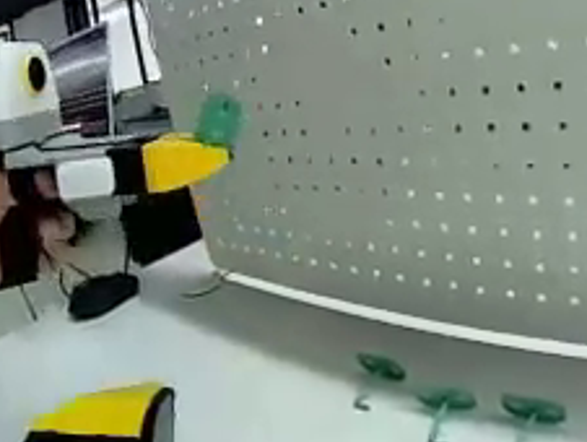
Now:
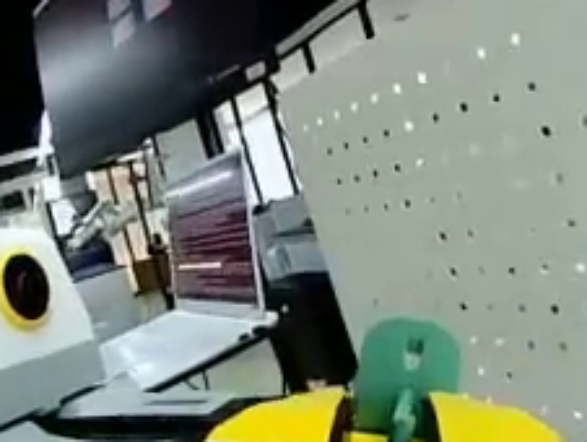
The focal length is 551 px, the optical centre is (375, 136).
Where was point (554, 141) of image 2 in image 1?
[329, 10]
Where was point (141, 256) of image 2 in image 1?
out of view
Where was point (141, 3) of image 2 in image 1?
out of view
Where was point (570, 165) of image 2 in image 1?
[338, 26]
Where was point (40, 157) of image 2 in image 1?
out of view
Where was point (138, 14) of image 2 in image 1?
out of view
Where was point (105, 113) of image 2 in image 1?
out of view
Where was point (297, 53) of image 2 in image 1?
out of view
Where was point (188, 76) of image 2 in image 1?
out of view
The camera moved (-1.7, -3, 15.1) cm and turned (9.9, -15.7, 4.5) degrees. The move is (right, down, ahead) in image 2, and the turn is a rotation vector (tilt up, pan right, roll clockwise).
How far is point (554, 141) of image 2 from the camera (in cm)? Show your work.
In image 1: (329, 10)
Lens distortion: too large to triangulate
Depth ≈ 28.1 cm
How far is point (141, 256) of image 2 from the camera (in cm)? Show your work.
In image 1: out of view, so can't triangulate
Depth ≈ 434.2 cm
